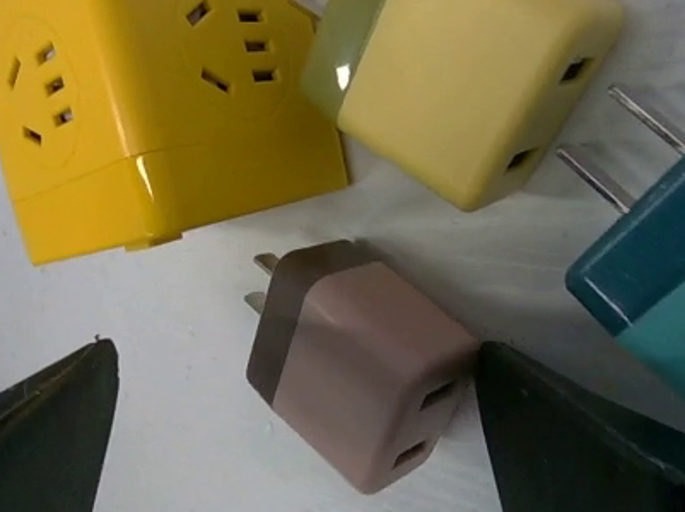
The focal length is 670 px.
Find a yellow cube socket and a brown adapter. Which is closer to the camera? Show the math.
Yellow cube socket: at (456, 50), depth ≈ 11.0 cm
Brown adapter: at (359, 360), depth ≈ 13.8 cm
Comparison: 11.0 < 13.8
Closer: yellow cube socket
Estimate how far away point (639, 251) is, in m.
0.10
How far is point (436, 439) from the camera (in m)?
0.15
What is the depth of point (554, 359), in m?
0.14
